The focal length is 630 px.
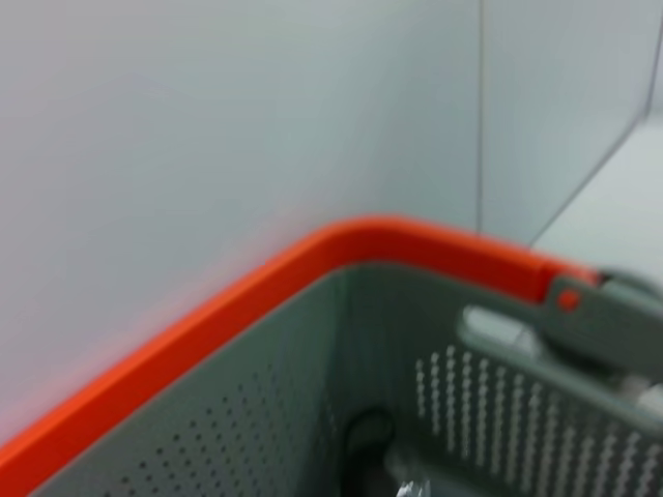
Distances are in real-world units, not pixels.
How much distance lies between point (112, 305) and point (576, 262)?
0.444 m

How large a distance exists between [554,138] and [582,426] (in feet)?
1.017

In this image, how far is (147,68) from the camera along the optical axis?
0.248 m

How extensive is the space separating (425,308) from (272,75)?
0.150m

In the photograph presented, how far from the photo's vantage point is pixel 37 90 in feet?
0.722

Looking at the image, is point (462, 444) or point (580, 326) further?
point (462, 444)

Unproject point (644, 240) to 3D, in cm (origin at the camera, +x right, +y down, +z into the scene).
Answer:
(29.6, -1.1, 59.1)

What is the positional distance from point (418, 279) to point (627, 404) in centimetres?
11.7

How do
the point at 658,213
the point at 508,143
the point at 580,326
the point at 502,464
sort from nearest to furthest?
1. the point at 580,326
2. the point at 502,464
3. the point at 508,143
4. the point at 658,213

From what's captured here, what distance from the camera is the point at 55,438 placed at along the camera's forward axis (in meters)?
0.267

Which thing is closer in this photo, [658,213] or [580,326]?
[580,326]

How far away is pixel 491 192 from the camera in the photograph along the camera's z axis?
0.505 m

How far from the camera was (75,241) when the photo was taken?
25.1cm

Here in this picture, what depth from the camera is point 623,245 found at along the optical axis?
58.9 centimetres

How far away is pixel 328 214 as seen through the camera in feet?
1.191

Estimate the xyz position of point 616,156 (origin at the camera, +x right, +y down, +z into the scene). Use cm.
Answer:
(32.0, -10.6, 69.8)

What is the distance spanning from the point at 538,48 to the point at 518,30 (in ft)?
0.127

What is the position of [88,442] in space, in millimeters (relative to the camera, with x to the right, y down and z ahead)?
(-104, 83, 279)

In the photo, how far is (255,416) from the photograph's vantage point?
35.2cm

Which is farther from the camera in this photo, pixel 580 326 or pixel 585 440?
pixel 585 440

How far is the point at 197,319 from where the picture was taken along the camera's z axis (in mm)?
304

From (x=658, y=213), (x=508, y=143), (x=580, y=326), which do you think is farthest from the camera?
(x=658, y=213)

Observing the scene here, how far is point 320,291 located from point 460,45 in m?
0.186
